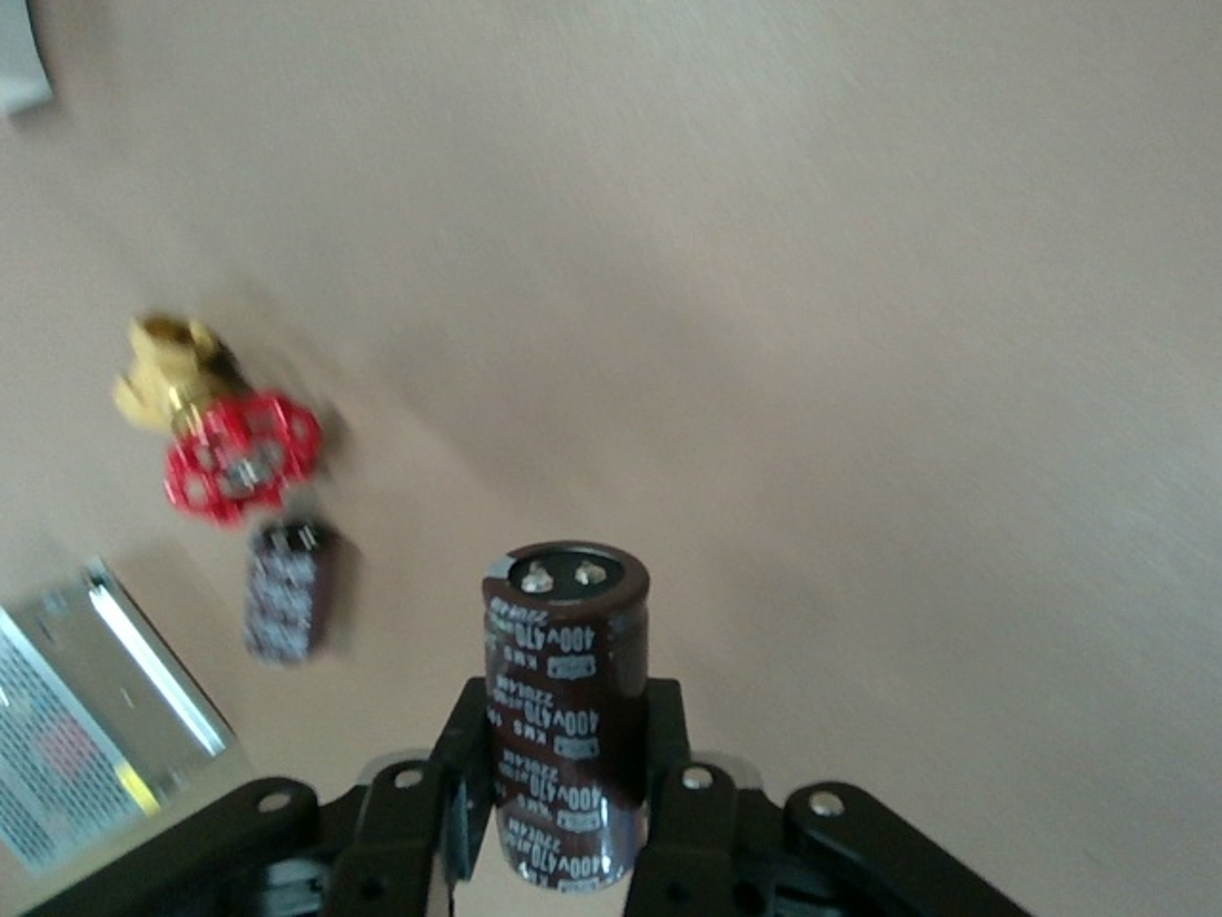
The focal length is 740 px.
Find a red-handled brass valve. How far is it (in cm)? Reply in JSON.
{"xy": [231, 449], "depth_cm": 22.9}
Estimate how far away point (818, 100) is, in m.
0.192
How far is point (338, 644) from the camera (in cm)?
29.5
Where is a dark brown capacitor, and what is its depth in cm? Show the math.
Pixel: (564, 707)
Edges: (487, 716), (644, 716)
Size in the image = 644 - 487 = 157 px
Real size ≈ 2.9 cm
Distance = focal length × real size / size in the image = 740 × 2.9 / 157 = 13.7 cm
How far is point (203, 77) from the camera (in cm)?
23.8
